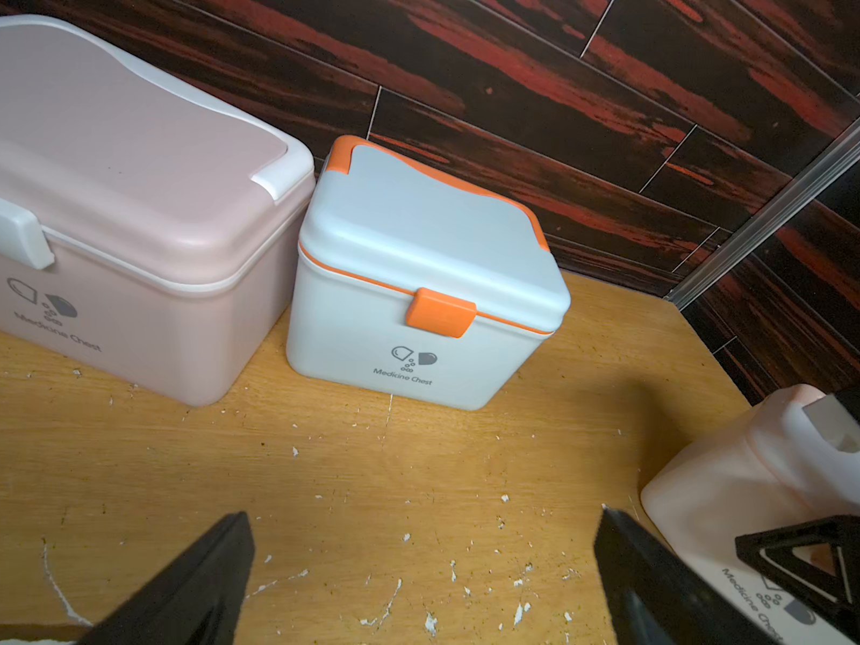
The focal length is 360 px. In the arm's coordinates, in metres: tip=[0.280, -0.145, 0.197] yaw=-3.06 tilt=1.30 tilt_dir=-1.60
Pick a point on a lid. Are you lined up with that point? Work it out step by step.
Lid: at (402, 227)
Going straight down, the gripper lands at: (293, 642)
Error right in the image ≈ 0.001 m
Error up in the image ≈ 0.197 m
Image right, in the arm's axes = (cos(yaw), sin(yaw)) = (cos(-3.06), sin(-3.06)) = (-0.997, -0.082)
Image up, in the arm's axes = (-sin(yaw), cos(yaw)) = (0.082, -0.997)
Move = error right * image right + error up * image up = 0.001 * (-0.997, -0.082) + 0.197 * (0.082, -0.997) = (0.015, -0.196) m
New position = tip + move = (0.280, -0.145) + (0.015, -0.196) = (0.295, -0.341) m
Distance to move = sqrt(0.015^2 + (-0.196)^2) = 0.197 m
Lined up (within 0.02 m)? 0.197 >= 0.02, so no
